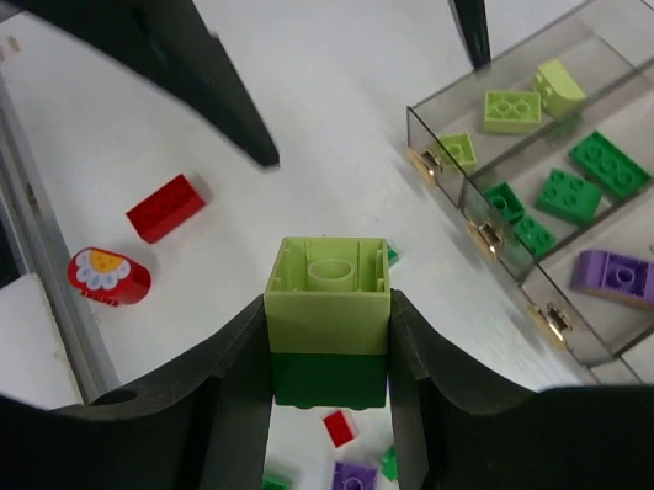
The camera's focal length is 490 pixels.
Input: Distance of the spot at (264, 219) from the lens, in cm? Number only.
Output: 45.1
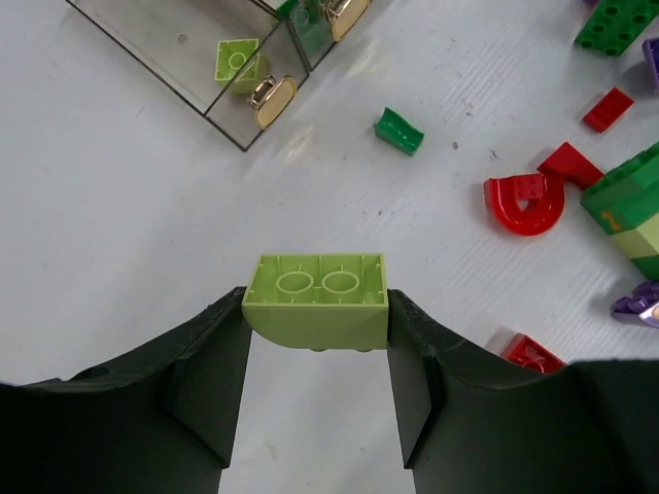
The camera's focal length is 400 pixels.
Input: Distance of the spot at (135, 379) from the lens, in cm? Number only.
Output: 6.9
